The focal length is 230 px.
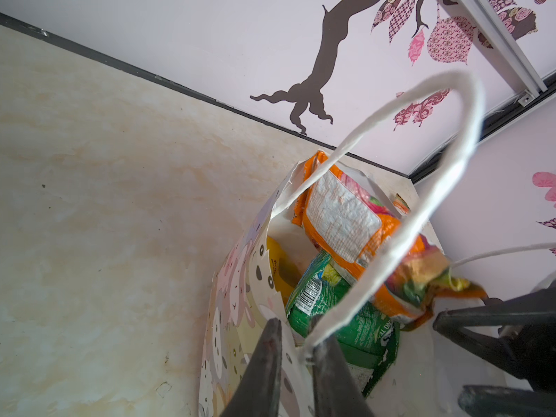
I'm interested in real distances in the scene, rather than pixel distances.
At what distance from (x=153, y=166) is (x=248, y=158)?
0.606 ft

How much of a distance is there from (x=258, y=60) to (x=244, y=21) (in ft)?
0.25

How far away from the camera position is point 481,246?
72.4cm

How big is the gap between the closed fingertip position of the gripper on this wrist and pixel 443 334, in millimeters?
129

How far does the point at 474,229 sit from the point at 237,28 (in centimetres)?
89.2

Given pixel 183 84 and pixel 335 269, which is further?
pixel 183 84

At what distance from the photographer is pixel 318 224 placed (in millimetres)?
200

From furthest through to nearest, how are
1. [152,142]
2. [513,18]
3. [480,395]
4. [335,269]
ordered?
[513,18] → [152,142] → [335,269] → [480,395]

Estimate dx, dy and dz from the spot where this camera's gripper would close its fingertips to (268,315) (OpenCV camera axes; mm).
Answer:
(-12, 5, 28)

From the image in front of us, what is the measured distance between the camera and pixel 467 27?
0.49 metres

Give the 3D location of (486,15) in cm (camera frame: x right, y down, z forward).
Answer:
(43.6, -37.8, 44.3)

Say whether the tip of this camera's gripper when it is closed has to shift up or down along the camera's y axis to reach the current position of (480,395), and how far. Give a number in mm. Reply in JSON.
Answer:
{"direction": "down", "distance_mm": 43}

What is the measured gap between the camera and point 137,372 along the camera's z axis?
0.913ft

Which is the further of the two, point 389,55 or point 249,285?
point 389,55

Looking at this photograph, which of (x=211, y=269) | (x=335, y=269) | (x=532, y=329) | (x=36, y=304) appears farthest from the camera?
(x=211, y=269)

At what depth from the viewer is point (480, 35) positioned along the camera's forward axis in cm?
50.6

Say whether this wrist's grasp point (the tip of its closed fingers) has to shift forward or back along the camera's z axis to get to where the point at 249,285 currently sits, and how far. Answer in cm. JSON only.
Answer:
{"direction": "forward", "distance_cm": 5.0}

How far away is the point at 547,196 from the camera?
0.60 meters

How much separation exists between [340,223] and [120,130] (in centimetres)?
40.1

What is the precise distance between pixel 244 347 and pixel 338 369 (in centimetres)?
10.1

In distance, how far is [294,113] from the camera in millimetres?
637

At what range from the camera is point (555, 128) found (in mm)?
586

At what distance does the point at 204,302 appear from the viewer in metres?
0.34

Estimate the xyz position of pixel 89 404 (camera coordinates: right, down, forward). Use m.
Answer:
(-0.187, 0.183, 0.253)

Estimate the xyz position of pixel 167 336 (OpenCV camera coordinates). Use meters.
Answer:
(-0.136, 0.149, 0.305)

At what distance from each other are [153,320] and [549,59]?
1040 millimetres

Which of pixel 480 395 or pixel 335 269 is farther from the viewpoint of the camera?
pixel 335 269
